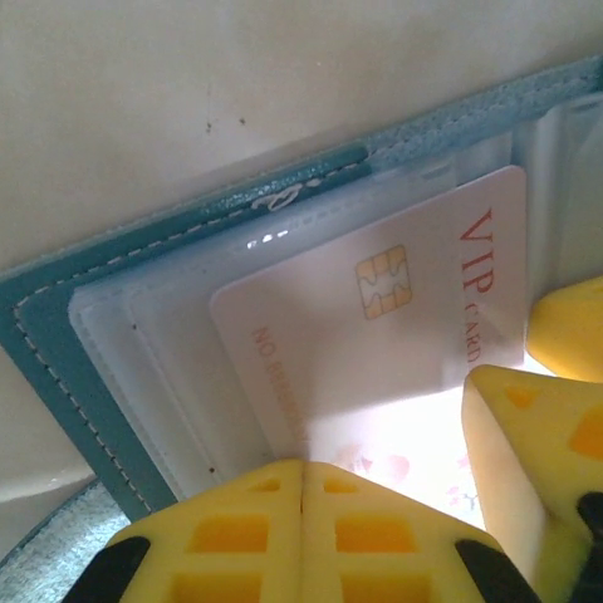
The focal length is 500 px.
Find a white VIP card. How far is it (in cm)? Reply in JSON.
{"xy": [377, 319], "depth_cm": 8.4}
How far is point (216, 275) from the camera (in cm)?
7.3
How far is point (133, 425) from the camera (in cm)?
8.1
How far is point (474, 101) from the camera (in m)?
0.078
